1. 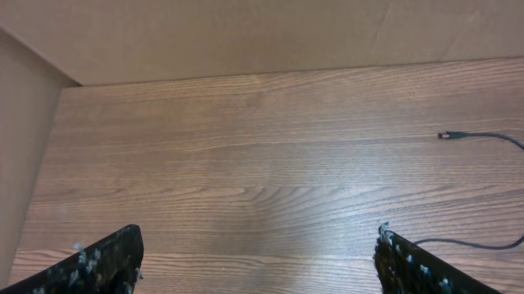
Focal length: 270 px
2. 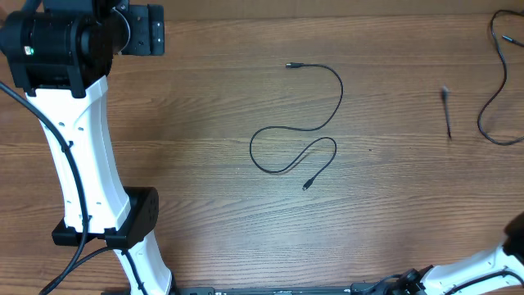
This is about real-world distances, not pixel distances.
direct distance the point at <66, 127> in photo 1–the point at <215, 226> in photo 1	443 mm.
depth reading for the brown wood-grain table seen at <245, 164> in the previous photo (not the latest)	535 mm.
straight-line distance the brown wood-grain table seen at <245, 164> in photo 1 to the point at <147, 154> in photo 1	218 mm.
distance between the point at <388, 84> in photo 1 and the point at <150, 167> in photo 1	524 mm.
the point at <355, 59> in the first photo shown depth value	548 mm.
